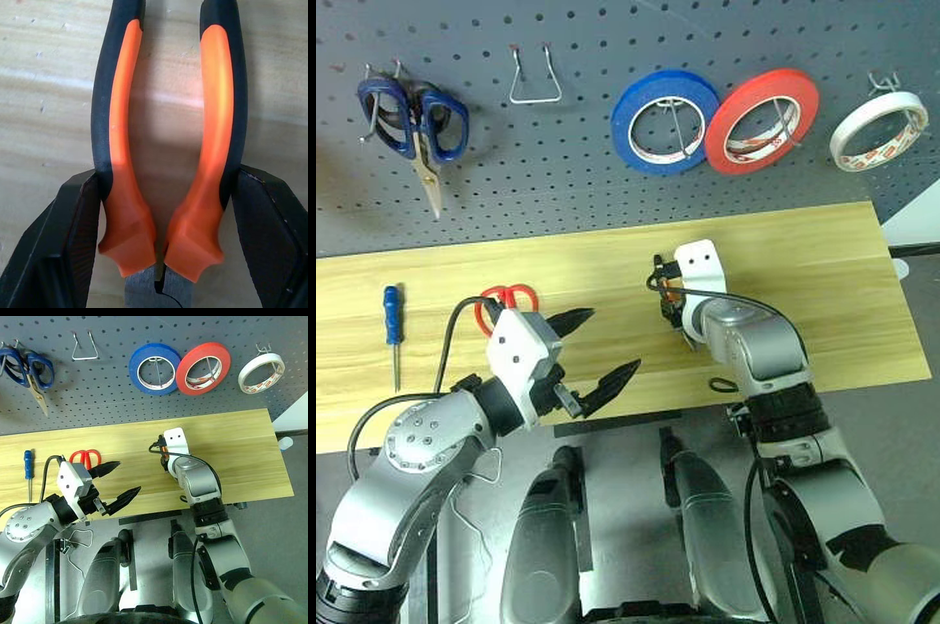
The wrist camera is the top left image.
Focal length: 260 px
Query: Which one is deeper in the image, point (255, 134) or the pliers @ (122, 162)?
a. the pliers @ (122, 162) b. point (255, 134)
Result: b.
Query: Calculate the distance from point (255, 134) to the pliers @ (122, 162).
a. 5.8 centimetres b. 2.7 centimetres
Result: a.
Query: What's the depth of point (25, 31) in this frame?
a. 7.0 centimetres b. 11.0 centimetres c. 2.9 centimetres d. 4.5 centimetres
Result: b.
Query: Figure out the depth difference between point (260, 116) and the closer point (100, 126)
Result: 2.2 centimetres.
